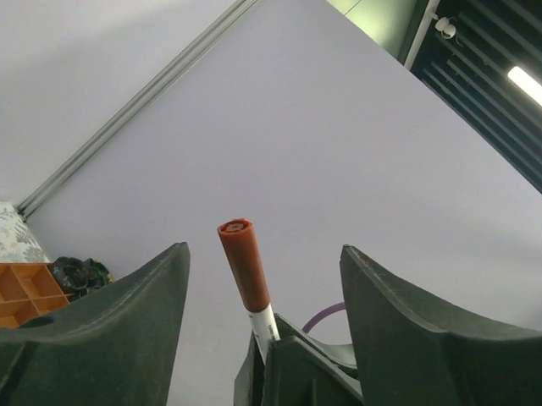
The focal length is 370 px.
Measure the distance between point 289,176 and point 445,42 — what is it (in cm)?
216.4

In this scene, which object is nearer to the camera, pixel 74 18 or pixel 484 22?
pixel 74 18

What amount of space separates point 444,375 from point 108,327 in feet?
0.205

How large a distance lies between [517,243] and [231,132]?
68.9 centimetres

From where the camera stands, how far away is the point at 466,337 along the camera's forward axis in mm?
57

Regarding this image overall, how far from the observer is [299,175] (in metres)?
0.871

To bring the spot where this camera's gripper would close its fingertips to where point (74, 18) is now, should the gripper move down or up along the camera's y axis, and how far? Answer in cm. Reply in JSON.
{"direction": "up", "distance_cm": 36.5}

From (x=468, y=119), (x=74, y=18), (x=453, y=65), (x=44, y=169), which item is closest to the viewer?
(x=74, y=18)

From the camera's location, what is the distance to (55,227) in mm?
959

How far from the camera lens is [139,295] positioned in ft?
0.296

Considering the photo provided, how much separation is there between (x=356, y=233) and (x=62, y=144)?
2.453 feet

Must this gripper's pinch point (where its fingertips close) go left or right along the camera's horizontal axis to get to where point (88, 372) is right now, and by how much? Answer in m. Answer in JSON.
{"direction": "left", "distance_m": 0.030}

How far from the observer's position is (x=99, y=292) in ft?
0.307

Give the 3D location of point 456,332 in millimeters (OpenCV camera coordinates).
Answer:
(33, 23, 64)

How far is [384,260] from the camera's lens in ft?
2.661

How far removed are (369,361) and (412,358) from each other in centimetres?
3.3

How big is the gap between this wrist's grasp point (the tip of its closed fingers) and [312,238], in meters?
0.709

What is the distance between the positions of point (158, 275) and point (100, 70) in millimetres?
846

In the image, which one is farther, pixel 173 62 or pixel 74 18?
pixel 173 62

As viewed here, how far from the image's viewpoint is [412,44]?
250.9cm

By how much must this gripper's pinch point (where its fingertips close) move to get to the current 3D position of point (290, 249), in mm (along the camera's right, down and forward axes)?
(48, 88, 706)

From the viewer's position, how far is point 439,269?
2.577 feet

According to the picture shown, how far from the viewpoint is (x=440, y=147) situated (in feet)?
2.659

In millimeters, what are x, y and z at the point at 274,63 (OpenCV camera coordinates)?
(9, -349, 914)

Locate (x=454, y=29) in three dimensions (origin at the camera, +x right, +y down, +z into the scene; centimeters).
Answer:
(113.0, -107.3, 223.1)

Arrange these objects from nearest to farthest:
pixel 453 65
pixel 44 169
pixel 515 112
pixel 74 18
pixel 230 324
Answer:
pixel 74 18 → pixel 230 324 → pixel 44 169 → pixel 515 112 → pixel 453 65
